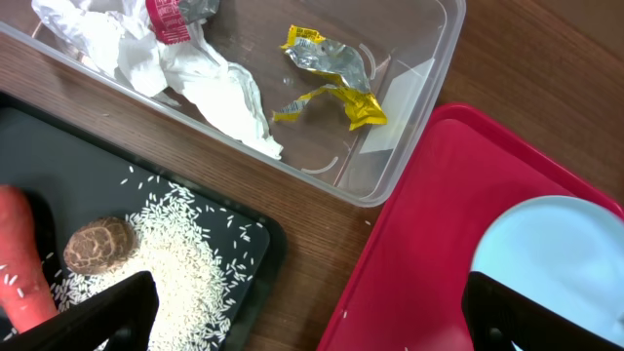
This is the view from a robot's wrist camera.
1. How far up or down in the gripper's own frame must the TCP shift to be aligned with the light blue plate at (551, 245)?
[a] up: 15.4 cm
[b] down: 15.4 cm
b
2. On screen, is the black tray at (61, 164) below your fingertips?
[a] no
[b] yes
a
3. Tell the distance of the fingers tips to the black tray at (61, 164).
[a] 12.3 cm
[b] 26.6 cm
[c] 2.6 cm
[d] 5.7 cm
b
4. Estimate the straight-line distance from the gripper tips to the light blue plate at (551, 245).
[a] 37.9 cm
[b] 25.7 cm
a
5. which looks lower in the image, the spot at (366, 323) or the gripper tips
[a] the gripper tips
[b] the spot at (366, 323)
b
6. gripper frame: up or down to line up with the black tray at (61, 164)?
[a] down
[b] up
a
